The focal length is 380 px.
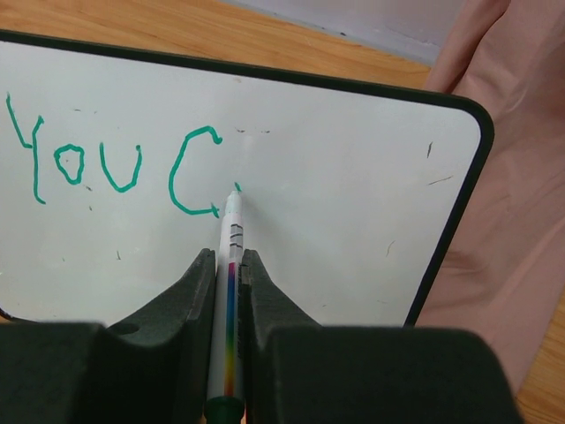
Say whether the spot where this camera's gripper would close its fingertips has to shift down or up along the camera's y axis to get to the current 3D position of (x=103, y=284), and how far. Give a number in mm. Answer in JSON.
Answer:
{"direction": "down", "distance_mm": 31}

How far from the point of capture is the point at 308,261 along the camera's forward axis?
0.728ft

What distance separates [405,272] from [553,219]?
189 mm

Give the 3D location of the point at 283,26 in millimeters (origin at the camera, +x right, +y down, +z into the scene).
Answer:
(1, -234, 477)

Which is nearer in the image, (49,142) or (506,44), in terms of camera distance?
(506,44)

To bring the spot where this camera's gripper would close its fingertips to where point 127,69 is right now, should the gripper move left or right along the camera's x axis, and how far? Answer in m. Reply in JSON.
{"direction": "left", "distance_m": 0.059}

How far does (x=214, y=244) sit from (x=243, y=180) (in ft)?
0.148

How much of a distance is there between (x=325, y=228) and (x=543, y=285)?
9.07 inches

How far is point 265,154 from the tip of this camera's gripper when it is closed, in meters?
0.071

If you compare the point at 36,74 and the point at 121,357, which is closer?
the point at 121,357

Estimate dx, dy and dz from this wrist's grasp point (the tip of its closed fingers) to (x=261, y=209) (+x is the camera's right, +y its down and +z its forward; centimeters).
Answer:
(0.8, -2.0, 6.3)

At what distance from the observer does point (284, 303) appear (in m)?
0.093

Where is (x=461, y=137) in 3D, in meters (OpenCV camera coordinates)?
(0.084, -0.035, 0.188)

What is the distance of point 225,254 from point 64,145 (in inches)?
5.32

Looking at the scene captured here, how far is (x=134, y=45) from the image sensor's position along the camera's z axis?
0.445 metres

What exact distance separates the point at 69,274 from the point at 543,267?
1.217 ft

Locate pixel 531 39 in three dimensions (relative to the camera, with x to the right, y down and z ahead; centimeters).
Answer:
(10.3, -7.2, 16.7)

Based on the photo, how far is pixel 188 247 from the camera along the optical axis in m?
0.226

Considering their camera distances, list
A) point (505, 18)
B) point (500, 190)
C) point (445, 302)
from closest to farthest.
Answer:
point (505, 18)
point (500, 190)
point (445, 302)

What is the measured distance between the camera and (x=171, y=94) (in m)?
0.190

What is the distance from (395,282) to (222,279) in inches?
5.23

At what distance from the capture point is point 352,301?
0.231 m

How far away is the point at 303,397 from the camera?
0.102 feet

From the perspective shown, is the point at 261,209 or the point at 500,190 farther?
the point at 500,190

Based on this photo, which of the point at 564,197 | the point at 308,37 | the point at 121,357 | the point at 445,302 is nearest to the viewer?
the point at 121,357

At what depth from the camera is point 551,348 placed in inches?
13.01

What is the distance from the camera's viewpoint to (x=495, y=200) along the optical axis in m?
0.274
